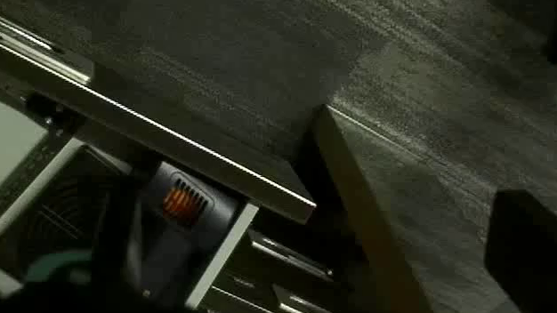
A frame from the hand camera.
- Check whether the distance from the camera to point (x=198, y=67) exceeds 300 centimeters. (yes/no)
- No.
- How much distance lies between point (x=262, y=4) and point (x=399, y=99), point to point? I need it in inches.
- 14.5 inches.
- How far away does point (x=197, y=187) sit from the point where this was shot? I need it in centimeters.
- 47.7 centimeters.
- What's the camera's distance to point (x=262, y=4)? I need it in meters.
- 1.318 meters.
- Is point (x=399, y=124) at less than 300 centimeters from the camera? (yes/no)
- Yes.
